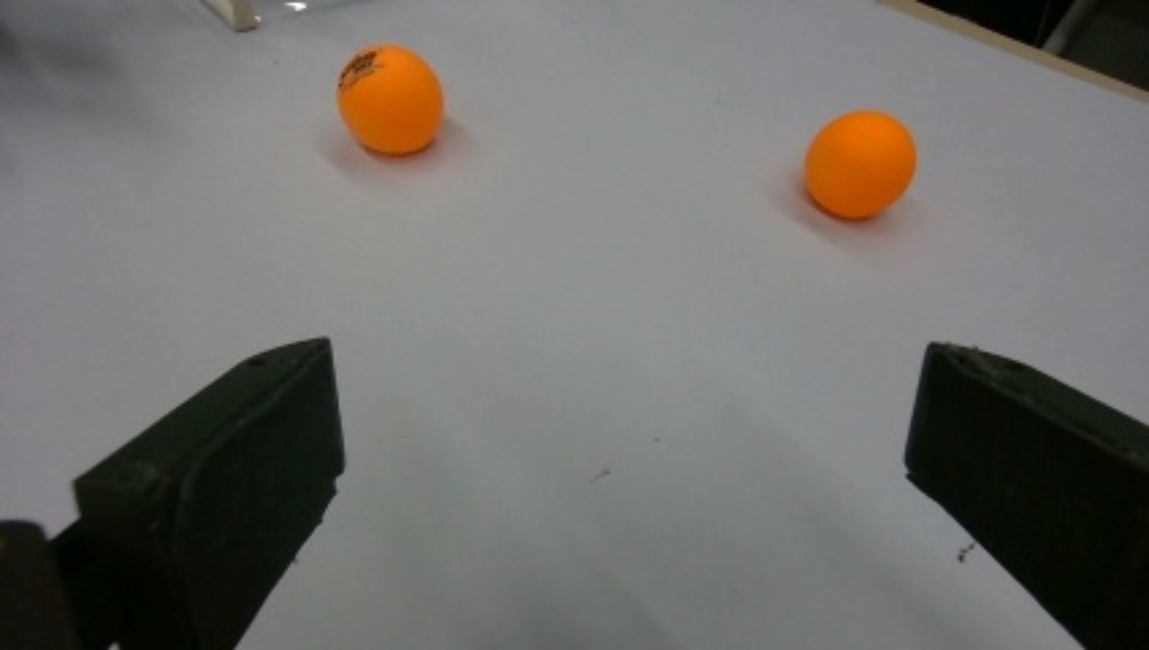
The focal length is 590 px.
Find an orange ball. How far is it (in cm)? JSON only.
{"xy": [863, 153], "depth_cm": 21.3}
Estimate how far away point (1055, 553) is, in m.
0.07
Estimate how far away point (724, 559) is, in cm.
14.5
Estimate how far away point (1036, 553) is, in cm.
7.1
